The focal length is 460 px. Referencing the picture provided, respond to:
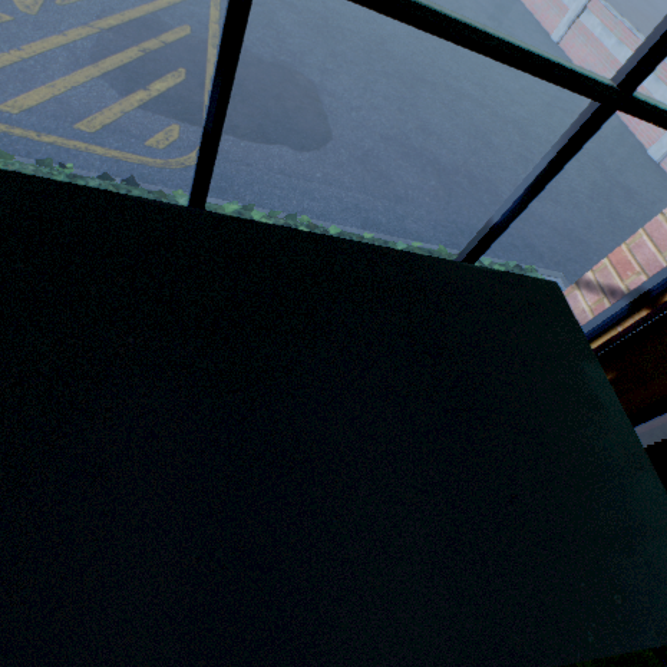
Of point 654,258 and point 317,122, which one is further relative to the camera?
point 317,122

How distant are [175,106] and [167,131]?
1.69 feet

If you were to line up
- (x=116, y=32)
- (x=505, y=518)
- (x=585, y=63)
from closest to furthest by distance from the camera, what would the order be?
1. (x=505, y=518)
2. (x=116, y=32)
3. (x=585, y=63)

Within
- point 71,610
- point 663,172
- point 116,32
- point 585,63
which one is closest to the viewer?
point 71,610

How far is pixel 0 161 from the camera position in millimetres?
2359

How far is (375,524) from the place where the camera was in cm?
80

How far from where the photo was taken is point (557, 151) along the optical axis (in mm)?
1508

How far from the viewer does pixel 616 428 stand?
118 cm

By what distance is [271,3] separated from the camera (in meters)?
7.81

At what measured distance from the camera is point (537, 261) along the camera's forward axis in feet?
20.8

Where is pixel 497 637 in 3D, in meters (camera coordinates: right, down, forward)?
(0.26, 0.49, 0.77)

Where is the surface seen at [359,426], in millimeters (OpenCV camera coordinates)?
(48, 177, 890)

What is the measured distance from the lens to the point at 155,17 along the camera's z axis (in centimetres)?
608

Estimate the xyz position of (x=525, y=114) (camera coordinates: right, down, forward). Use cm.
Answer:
(401, -461, 953)

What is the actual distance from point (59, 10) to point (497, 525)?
7166 mm

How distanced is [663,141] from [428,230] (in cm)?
904

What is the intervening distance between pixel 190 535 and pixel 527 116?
35.6 ft

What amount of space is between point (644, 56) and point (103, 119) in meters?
4.87

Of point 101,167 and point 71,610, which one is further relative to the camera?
point 101,167

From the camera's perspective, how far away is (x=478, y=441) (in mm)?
985

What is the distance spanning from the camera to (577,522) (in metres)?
0.97

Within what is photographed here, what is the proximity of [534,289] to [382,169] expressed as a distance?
17.0ft

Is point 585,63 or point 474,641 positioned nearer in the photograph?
point 474,641
